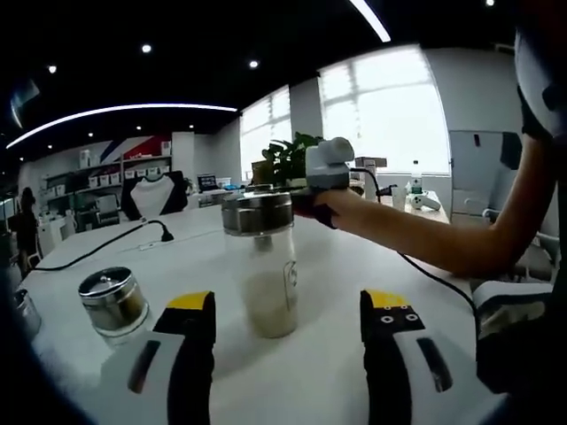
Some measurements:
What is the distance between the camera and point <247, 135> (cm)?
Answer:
385.4
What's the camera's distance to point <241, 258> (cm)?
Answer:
12.3
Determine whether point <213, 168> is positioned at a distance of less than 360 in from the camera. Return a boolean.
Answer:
true
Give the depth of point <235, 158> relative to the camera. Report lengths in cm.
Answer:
426.2
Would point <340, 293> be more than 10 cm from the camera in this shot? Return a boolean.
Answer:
true
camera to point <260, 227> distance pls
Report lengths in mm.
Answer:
119
